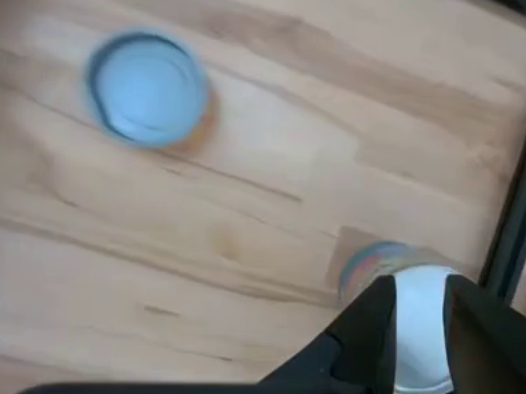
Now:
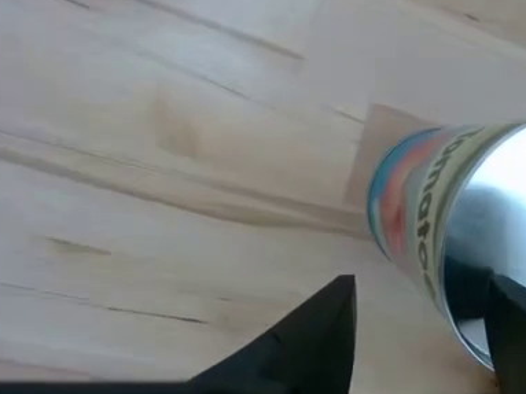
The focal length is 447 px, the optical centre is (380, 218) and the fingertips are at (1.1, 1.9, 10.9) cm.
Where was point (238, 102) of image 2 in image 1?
[263, 227]
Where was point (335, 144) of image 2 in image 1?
[319, 252]
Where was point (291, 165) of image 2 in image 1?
[293, 264]
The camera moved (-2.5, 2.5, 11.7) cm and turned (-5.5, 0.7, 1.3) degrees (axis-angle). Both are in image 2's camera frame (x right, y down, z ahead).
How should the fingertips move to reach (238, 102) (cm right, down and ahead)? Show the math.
Match in image 1: (263, 227)
Lens distortion: small
With the camera's turn undone = (263, 227) rotated by (5.5, -0.7, -1.3) degrees = (257, 187)
Shift in y = 187 - 102 = 85 px
Pixels from centre = 187 - 218 = -31 px
Depth = (focal length * move down - pixels from centre * move ahead) / shift = (447 * 2.5 - (-31) * 11.7) / 85 = (1117.5 - (-362.7)) / 85 = 1480.2 / 85 = 17.4 cm
Right of the camera = (x - centre x) * depth / focal length = (238 - 380) * 17.4 / 447 = -5.5 cm
Down from the camera = (y - centre y) * depth / focal length = (102 - 218) * 17.4 / 447 = -4.5 cm
Offset = (right, down, depth) - fingertips = (-5.5, -4.5, 17.4) - (1.1, 1.9, 10.9) = (-6.6, -6.4, 6.5) cm
Between the fingers? no
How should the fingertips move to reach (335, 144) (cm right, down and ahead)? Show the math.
Match in image 1: (319, 252)
Lens distortion: small
With the camera's turn undone = (319, 252) rotated by (5.5, -0.7, -1.3) degrees = (314, 210)
Shift in y = 210 - 144 = 66 px
Pixels from centre = 210 - 218 = -8 px
Depth = (focal length * move down - pixels from centre * move ahead) / shift = (447 * 2.5 - (-8) * 11.7) / 66 = (1117.5 - (-93.6)) / 66 = 1211.1 / 66 = 18.3 cm
Right of the camera = (x - centre x) * depth / focal length = (335 - 380) * 18.3 / 447 = -1.8 cm
Down from the camera = (y - centre y) * depth / focal length = (144 - 218) * 18.3 / 447 = -3.0 cm
Offset = (right, down, depth) - fingertips = (-1.8, -3.0, 18.3) - (1.1, 1.9, 10.9) = (-2.9, -4.9, 7.4) cm
Between the fingers? no
